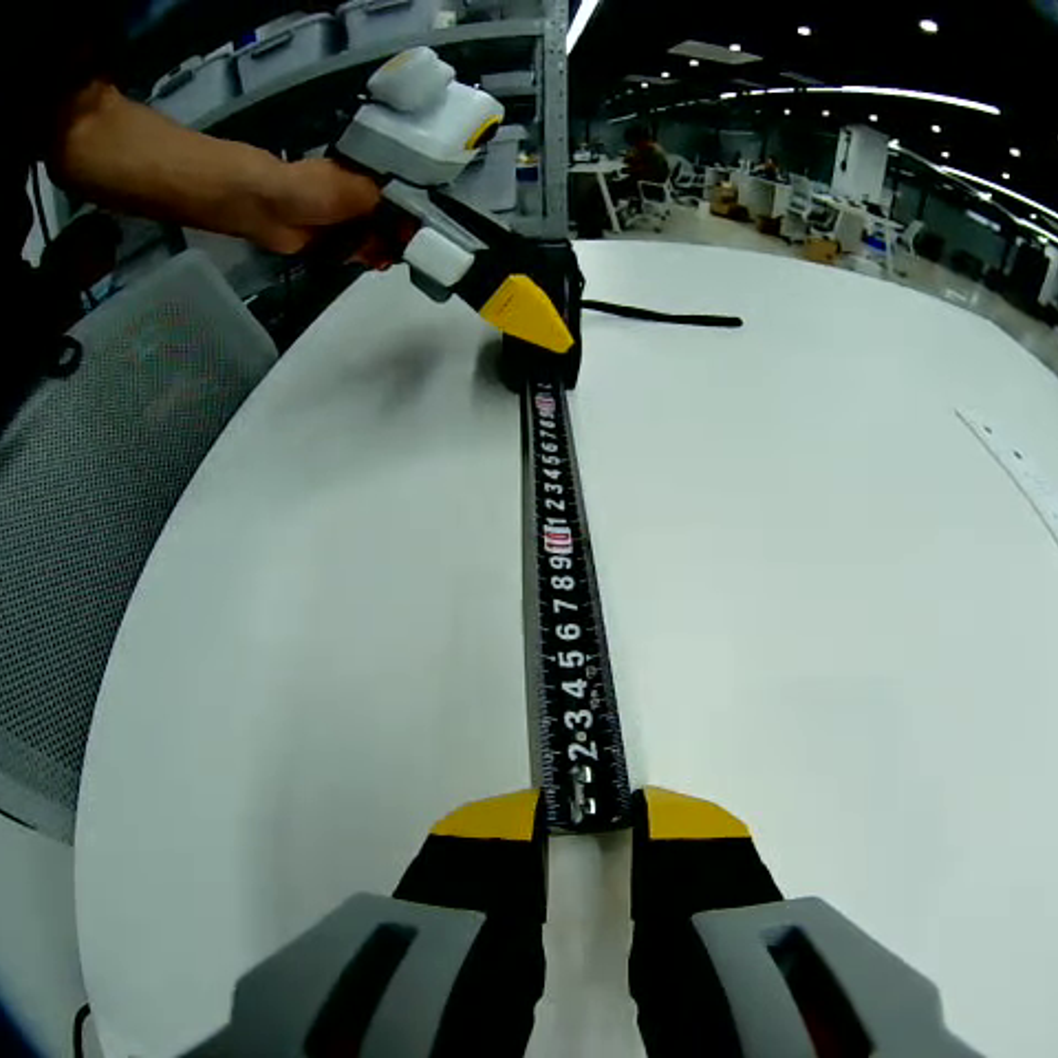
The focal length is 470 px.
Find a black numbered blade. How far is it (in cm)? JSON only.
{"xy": [583, 772], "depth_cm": 11.5}
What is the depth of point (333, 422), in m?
0.25
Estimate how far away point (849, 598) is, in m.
0.18
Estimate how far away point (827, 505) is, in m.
0.21
